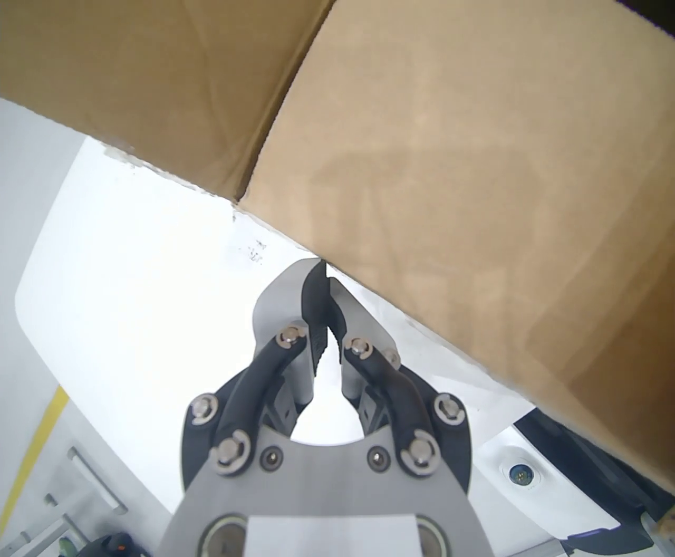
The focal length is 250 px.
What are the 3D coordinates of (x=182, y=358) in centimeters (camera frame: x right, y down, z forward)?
(-18.6, 9.9, 31.5)

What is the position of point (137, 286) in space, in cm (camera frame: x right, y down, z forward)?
(-24.7, 0.7, 31.5)

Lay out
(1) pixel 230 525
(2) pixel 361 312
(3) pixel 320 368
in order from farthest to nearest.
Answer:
1. (3) pixel 320 368
2. (2) pixel 361 312
3. (1) pixel 230 525

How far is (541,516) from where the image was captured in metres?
0.506

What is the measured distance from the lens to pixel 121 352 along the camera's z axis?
0.335 meters

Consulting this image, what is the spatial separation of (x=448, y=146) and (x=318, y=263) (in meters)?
0.066

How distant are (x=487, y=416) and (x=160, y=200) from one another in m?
0.436

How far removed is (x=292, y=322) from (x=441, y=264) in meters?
0.057

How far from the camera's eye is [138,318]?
0.322m

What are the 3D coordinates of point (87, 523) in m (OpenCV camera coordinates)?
(-1.537, 1.542, 1.370)

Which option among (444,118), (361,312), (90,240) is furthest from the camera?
(90,240)

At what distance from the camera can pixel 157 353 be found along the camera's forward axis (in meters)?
0.322

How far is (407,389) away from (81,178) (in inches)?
18.09

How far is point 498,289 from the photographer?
79mm

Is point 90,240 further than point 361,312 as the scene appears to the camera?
Yes

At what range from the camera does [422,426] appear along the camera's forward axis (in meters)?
0.065

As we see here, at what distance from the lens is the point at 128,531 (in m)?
1.284

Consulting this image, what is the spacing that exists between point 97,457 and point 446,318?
1.995m

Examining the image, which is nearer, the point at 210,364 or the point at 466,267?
the point at 466,267

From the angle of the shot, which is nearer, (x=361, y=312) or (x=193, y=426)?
(x=193, y=426)

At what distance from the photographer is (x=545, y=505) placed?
494 mm

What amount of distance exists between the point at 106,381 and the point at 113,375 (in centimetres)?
1.9

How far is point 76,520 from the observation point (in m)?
1.395
